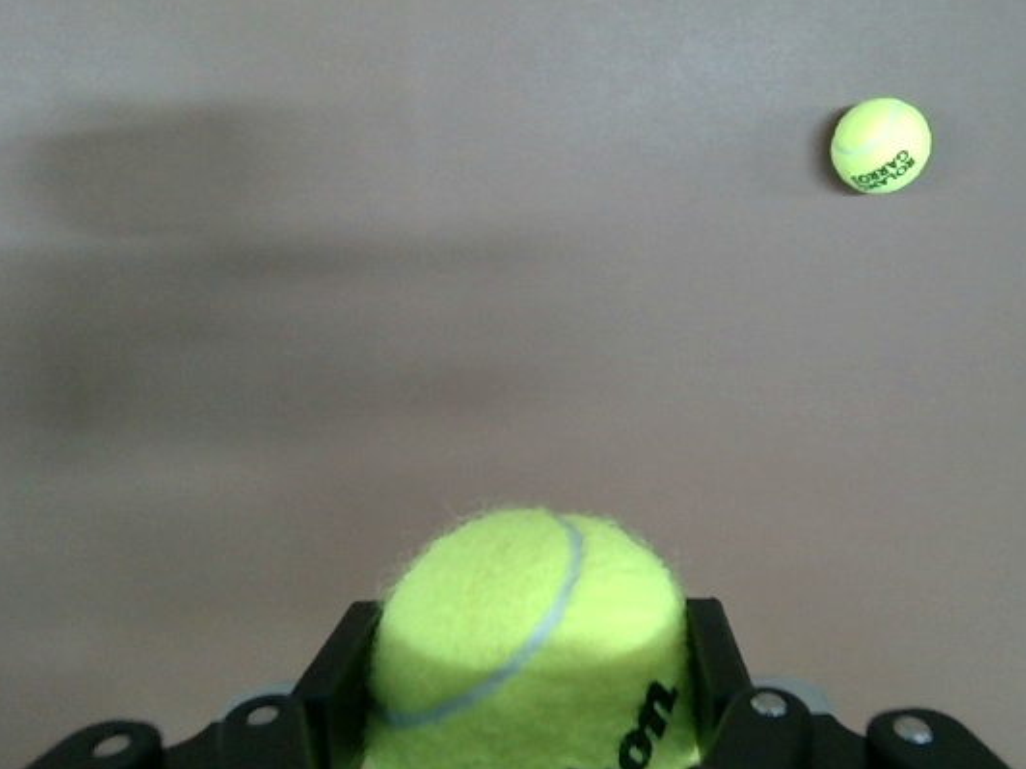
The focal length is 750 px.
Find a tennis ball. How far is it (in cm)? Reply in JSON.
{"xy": [531, 690], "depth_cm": 12.0}
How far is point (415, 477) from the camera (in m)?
0.65
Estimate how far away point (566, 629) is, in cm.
12.6
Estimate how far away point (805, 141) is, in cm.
57.6
